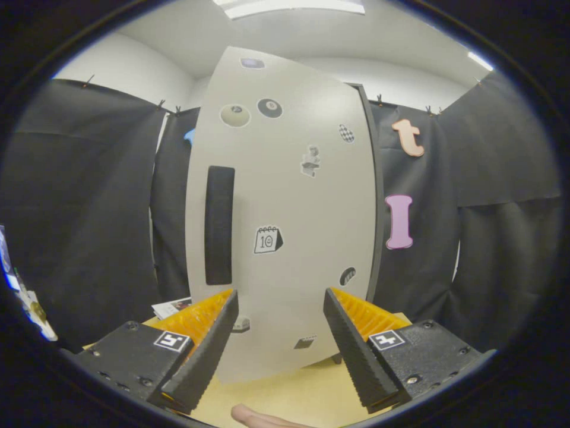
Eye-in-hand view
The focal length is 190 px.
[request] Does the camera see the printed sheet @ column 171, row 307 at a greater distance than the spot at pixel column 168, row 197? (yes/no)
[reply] no
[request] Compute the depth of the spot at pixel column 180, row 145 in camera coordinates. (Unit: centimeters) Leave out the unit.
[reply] 95.6
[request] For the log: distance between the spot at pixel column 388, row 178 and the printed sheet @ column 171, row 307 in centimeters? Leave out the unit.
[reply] 119.8
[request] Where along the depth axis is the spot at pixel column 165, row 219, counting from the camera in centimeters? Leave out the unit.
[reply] 91.6
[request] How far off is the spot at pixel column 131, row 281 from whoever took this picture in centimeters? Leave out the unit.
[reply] 71.4
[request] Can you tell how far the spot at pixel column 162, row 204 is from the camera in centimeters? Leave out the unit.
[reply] 91.9
